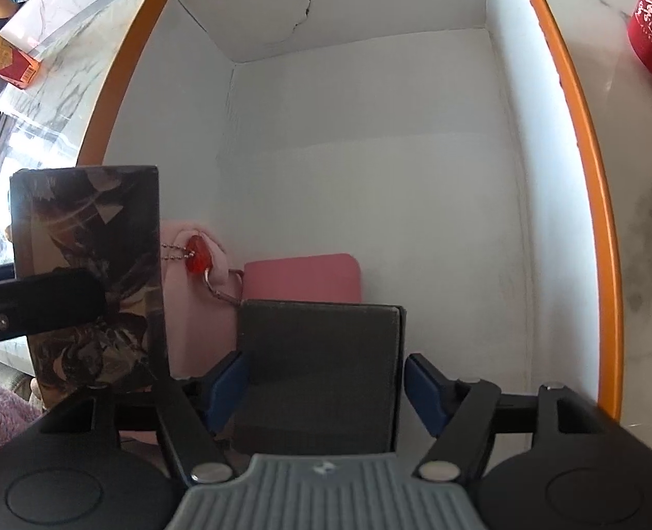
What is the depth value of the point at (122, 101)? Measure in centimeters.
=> 18.5
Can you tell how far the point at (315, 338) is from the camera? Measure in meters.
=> 0.135
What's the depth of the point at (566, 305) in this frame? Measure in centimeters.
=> 12.5
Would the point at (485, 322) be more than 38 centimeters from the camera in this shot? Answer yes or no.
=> no
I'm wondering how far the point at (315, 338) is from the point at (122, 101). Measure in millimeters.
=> 172
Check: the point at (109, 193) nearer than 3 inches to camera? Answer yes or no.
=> no
